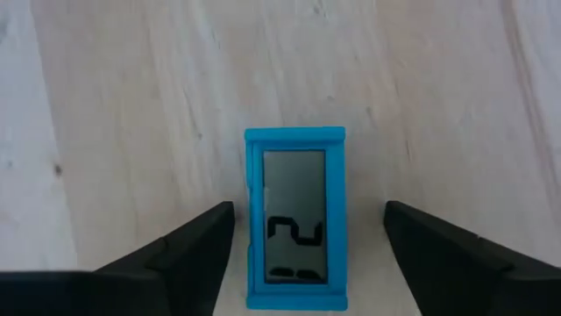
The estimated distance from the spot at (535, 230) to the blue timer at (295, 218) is 8.7 cm.
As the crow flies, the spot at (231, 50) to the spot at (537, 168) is 12.1 cm.
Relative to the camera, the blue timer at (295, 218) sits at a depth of 9.3 cm.
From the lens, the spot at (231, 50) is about 10.8 cm away.
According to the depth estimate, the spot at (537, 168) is 10.2 cm from the camera.
